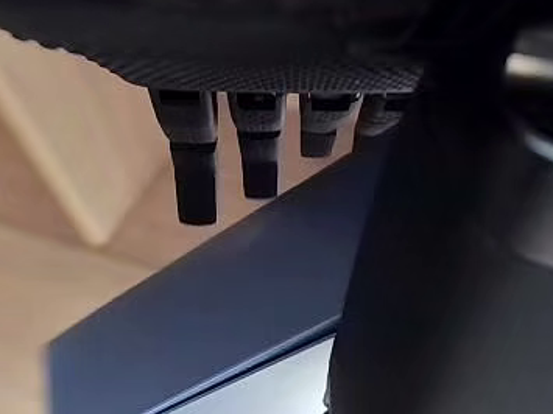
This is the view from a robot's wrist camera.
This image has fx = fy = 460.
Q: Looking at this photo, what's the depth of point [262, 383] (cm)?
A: 11.8 centimetres
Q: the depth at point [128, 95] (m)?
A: 0.638 metres
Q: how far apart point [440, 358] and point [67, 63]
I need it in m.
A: 0.552 metres
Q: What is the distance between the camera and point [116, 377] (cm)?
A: 14.3 centimetres
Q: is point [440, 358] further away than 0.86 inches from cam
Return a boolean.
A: true
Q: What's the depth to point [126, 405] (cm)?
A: 14.0 centimetres
